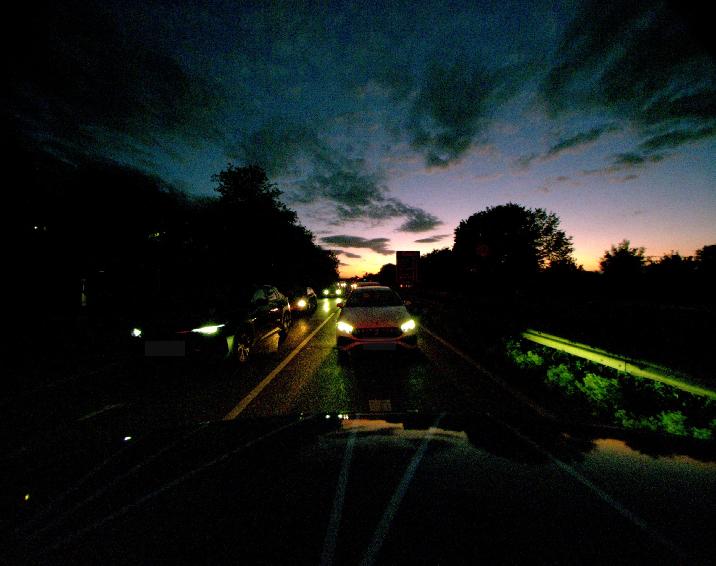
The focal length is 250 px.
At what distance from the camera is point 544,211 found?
1135 inches

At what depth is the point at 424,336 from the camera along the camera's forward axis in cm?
763

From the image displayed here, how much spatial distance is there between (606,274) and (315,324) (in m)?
36.9

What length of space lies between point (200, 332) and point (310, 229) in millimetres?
60038

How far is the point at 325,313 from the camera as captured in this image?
1429 cm

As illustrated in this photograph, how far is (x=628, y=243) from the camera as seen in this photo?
91.3 feet

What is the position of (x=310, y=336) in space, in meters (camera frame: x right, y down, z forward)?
(-1.57, 1.64, 8.11)

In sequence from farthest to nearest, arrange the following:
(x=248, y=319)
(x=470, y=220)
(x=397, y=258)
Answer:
(x=470, y=220) > (x=397, y=258) > (x=248, y=319)

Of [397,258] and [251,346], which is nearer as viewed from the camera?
[251,346]

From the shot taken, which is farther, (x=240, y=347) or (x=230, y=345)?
(x=240, y=347)

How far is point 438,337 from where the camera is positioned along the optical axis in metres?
7.53

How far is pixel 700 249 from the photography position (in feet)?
193

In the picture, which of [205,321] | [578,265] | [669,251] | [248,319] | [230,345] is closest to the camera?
[230,345]

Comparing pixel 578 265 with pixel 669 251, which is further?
pixel 578 265

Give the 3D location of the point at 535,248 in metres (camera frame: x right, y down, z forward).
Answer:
(19.67, -4.21, 28.08)

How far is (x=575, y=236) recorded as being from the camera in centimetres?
2774

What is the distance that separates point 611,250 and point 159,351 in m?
43.3

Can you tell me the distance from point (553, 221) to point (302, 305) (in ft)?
102

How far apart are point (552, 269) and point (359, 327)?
106 feet

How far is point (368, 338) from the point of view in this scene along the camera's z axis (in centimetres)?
487

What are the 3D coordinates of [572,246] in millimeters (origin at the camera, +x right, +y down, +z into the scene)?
(24375, -4512, 28761)

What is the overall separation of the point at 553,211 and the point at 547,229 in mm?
3662

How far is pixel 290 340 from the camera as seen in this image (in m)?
7.66
